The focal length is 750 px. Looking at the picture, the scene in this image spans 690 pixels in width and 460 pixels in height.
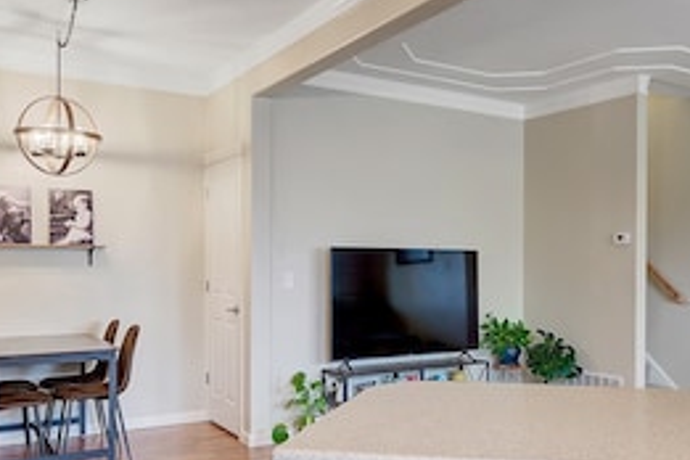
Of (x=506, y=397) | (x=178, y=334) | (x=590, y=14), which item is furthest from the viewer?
(x=178, y=334)

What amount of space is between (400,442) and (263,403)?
3.92 metres

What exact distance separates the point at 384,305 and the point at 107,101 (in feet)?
8.34

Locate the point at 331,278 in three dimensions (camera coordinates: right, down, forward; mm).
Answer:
(-69, 373, 5527)

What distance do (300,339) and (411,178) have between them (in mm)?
1557

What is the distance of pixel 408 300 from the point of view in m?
5.70

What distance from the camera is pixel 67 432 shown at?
17.9 ft

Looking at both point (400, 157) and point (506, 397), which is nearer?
point (506, 397)

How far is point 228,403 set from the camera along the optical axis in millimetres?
5696

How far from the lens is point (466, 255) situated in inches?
233

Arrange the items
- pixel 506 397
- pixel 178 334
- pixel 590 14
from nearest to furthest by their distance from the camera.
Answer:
pixel 506 397 < pixel 590 14 < pixel 178 334

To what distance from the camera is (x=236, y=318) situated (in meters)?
5.56

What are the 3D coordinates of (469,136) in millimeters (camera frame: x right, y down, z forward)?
(1064, -764, 6286)

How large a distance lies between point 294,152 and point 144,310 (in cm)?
171

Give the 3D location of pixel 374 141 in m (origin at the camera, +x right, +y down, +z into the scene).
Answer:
(0.26, -0.66, 5.92)

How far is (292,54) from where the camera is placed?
4.84 metres

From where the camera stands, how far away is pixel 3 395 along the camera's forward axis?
4642 mm

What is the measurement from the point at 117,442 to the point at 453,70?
3.55 metres

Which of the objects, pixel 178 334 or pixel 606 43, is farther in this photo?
pixel 178 334

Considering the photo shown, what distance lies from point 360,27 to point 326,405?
273 cm

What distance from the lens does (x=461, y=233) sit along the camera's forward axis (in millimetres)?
6171

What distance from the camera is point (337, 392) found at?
546cm

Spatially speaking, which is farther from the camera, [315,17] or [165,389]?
[165,389]
